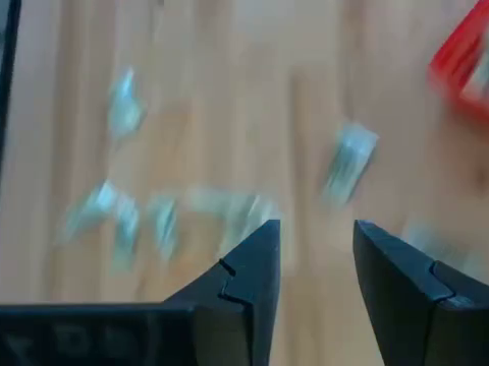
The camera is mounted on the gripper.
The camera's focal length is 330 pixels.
How much should the hand move in the plane at right angles to the fingers to point right at the red basket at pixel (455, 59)? (Unit: centimeters)
8.2cm to the right; 5.5cm up
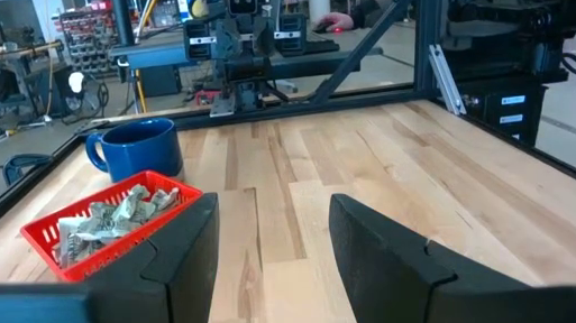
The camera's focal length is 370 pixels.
How much should the hand move in the plane at right angles to the fingers to point right at the red basket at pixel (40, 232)? (Unit: centimeters)
21.1cm to the left; 14.8cm down
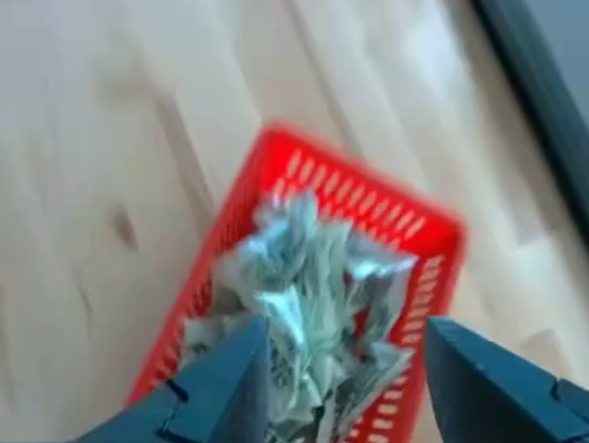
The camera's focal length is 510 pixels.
How much should the hand move in the plane at right angles to the fingers to point right at the red basket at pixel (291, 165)? (Unit: centimeters)
2.1cm to the left; 1.0cm up
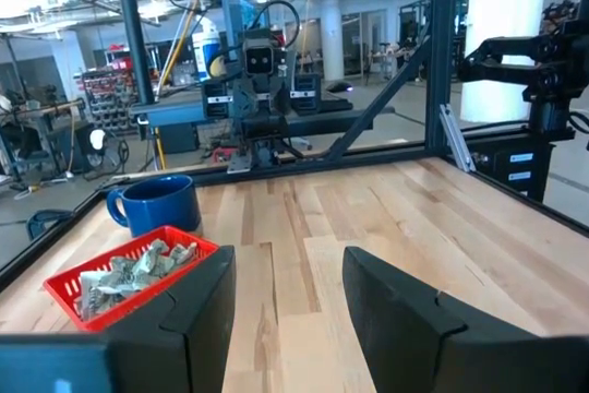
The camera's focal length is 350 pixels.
How much should the hand move in the plane at right angles to the fingers to point right at the red basket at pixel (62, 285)? (Unit: centimeters)
21.0cm to the left; 14.8cm down
